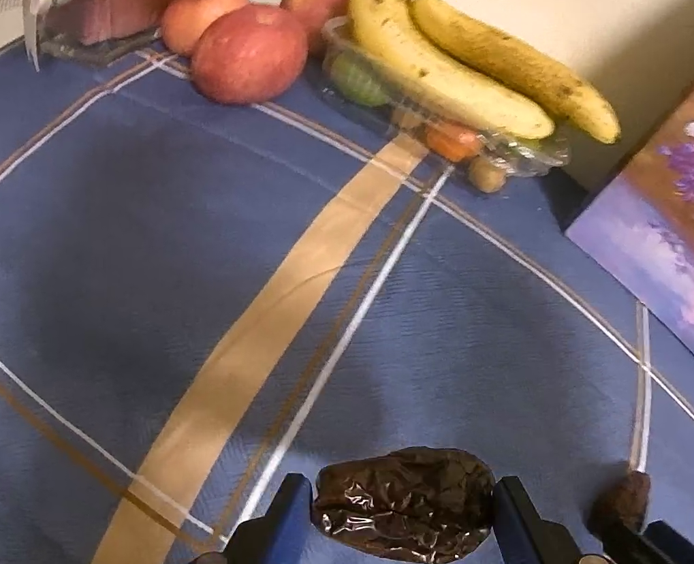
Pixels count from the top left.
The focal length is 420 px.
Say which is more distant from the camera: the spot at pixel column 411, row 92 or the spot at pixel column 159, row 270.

spot at pixel column 411, row 92

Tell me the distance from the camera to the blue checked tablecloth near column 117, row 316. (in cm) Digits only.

16.6

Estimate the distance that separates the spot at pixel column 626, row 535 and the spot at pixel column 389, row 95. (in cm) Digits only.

30.1

